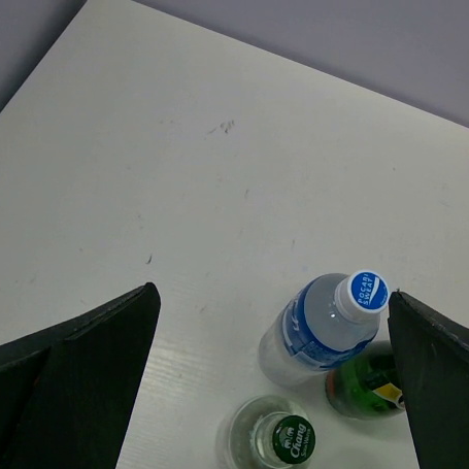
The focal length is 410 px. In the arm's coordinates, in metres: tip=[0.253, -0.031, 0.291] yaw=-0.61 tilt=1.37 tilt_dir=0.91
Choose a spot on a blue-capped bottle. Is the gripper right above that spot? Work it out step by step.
Blue-capped bottle: pixel (332, 319)
Spot straight below the gripper: (200, 397)
Offset right in the picture ≈ 0.068 m
Offset up in the picture ≈ 0.033 m
Picture right, in the arm's axes = (cos(yaw), sin(yaw)) = (cos(-0.61), sin(-0.61)) = (0.820, -0.573)
Picture up, in the arm's axes = (-sin(yaw), cos(yaw)) = (0.573, 0.820)
Move = offset right · picture right + offset up · picture up = 0.068 · (0.820, -0.573) + 0.033 · (0.573, 0.820) = (0.075, -0.012) m
Goal = tip + move = (0.253, -0.031) + (0.075, -0.012) = (0.328, -0.043) m
Length of the move = √(0.075² + (-0.012)²) = 0.076 m
Lined up (within 0.02 m)? 0.076 ≥ 0.02, so no
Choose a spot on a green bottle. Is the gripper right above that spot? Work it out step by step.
Green bottle: pixel (364, 391)
Spot straight below the gripper: (200, 397)
Offset right in the picture ≈ 0.129 m
Offset up in the picture ≈ 0.001 m
Picture right, in the arm's axes = (cos(yaw), sin(yaw)) = (cos(-0.61), sin(-0.61)) = (0.820, -0.573)
Picture up, in the arm's axes = (-sin(yaw), cos(yaw)) = (0.573, 0.820)
Move = offset right · picture right + offset up · picture up = 0.129 · (0.820, -0.573) + 0.001 · (0.573, 0.820) = (0.106, -0.073) m
Goal = tip + move = (0.253, -0.031) + (0.106, -0.073) = (0.359, -0.104) m
Length of the move = √(0.106² + (-0.073)²) = 0.129 m
Lined up (within 0.02 m)? 0.129 ≥ 0.02, so no
